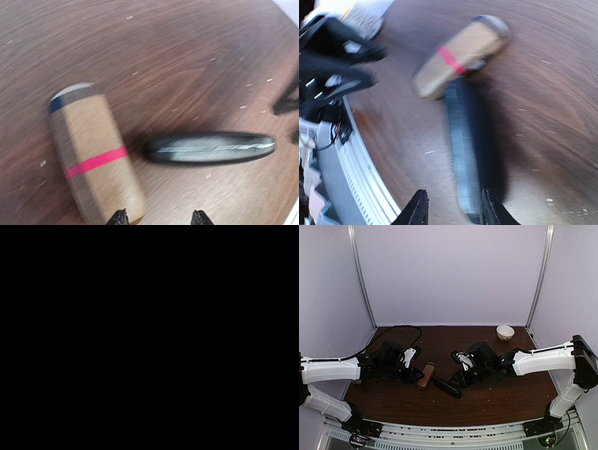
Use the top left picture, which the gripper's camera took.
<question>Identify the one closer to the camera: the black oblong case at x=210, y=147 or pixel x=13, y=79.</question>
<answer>black oblong case at x=210, y=147</answer>
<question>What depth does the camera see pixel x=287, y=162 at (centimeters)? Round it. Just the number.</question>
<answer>25</answer>
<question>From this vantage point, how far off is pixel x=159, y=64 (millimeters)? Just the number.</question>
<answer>266</answer>
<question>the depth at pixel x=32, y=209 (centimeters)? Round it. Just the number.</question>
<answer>17</answer>
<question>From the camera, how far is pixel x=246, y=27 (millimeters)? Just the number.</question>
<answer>355</answer>
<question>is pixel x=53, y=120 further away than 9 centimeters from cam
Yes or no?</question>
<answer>Yes</answer>
